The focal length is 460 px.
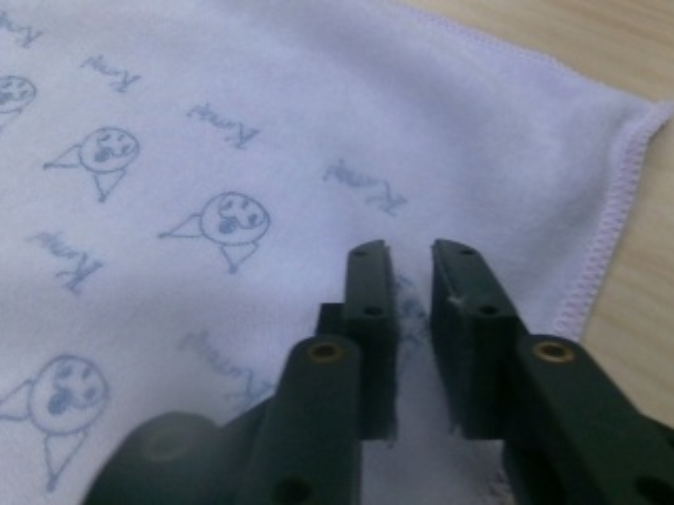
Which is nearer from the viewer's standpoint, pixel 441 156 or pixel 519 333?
pixel 519 333

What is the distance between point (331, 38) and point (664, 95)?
0.114 m

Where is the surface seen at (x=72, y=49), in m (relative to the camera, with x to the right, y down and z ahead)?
(-0.110, -0.085, 0.198)

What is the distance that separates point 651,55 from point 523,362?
134 millimetres

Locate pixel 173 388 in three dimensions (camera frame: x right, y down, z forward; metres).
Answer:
(-0.037, 0.031, 0.106)

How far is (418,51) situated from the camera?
0.502 ft

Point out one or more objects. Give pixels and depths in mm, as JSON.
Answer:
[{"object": "cloth", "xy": [186, 135], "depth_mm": 167}]

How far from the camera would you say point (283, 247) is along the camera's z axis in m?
0.127

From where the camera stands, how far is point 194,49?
18.5 cm

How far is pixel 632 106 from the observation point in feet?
0.434

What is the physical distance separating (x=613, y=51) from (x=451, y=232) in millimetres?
93

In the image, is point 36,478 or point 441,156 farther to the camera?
point 441,156

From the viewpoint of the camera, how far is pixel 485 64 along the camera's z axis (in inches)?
5.61

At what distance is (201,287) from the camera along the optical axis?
12.3cm

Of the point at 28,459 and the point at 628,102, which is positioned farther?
the point at 628,102

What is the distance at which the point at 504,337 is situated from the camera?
0.074 m

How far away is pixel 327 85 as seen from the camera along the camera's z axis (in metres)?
0.165
